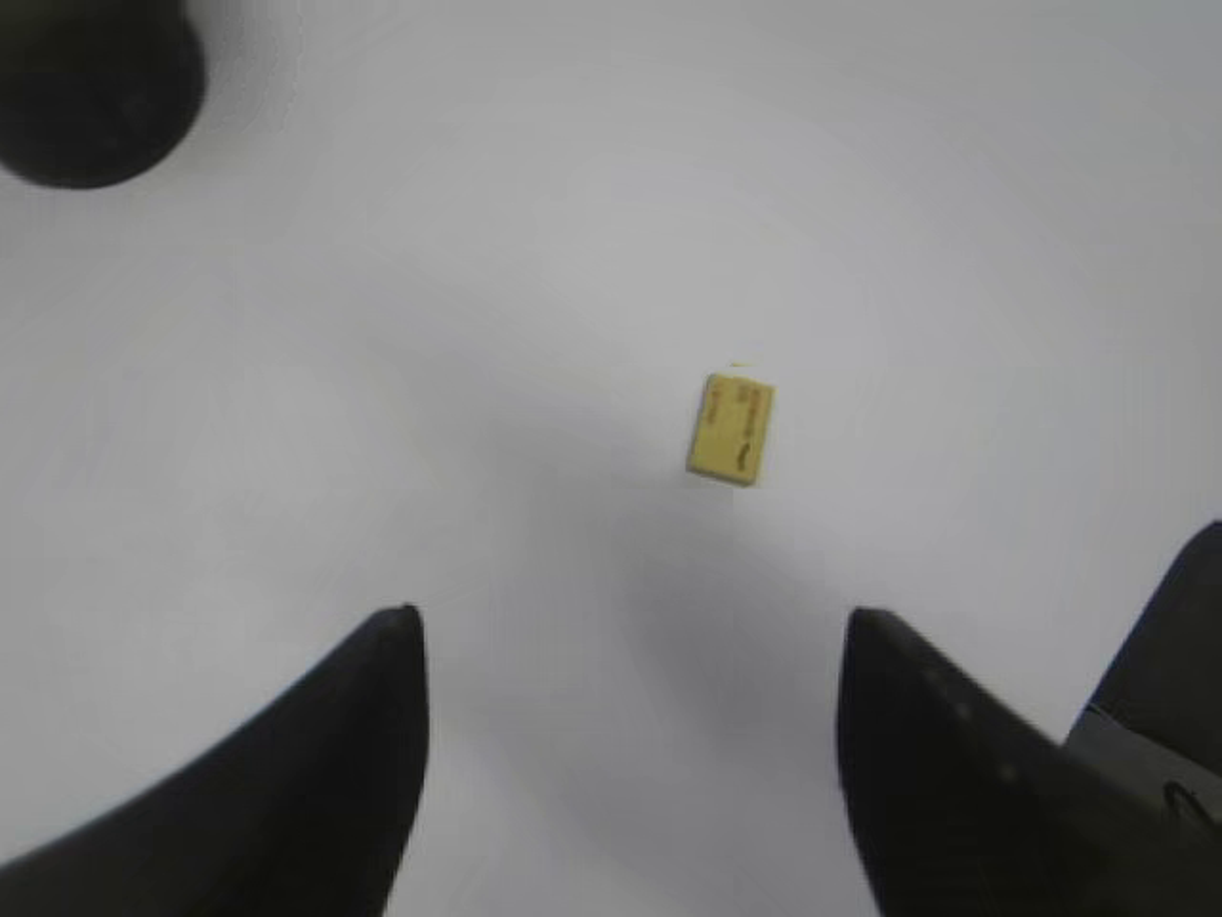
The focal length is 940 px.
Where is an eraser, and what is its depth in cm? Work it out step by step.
Position in the image: (734, 428)
Edge pixels: (719, 480), (743, 375)
Size in the image = √((743 - 719)² + (480 - 375)²) = 108 px
Actual size ≈ 3.4 cm
Distance = focal length × actual size / size in the image = 940 × 3.4 / 108 = 29.6 cm
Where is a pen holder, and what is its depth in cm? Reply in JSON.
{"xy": [86, 73], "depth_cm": 27.0}
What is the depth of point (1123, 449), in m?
0.310
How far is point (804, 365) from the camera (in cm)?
30.9
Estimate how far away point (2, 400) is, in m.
0.288
